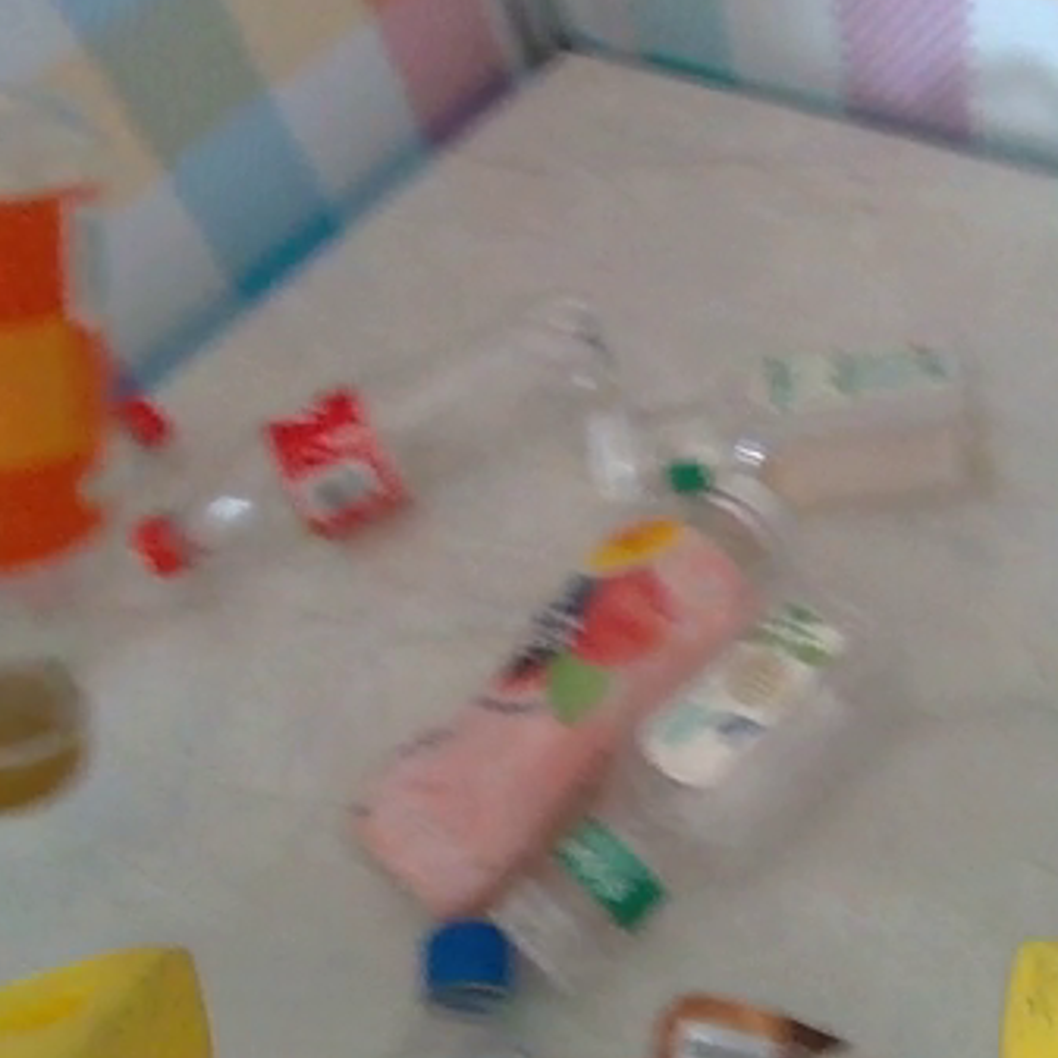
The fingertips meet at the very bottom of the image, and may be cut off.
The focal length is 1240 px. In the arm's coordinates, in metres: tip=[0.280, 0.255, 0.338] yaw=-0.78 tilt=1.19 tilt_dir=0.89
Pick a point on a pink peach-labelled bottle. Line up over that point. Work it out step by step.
Pink peach-labelled bottle: at (475, 798)
Going straight down, the gripper lands: below the image
Offset right in the image ≈ -0.108 m
Offset up in the image ≈ 0.179 m
Image right, in the arm's axes = (cos(yaw), sin(yaw)) = (cos(-0.78), sin(-0.78)) = (0.711, -0.703)
Image up, in the arm's axes = (-sin(yaw), cos(yaw)) = (0.703, 0.711)
Move = offset right × image right + offset up × image up = -0.108 × (0.711, -0.703) + 0.179 × (0.703, 0.711) = (0.049, 0.203) m
New position = tip + move = (0.280, 0.255) + (0.049, 0.203) = (0.329, 0.458) m
Length of the move = √(0.049² + 0.203²) = 0.209 m
Lined up to begin with (within 0.02 m)? 0.209 ≥ 0.02, so no
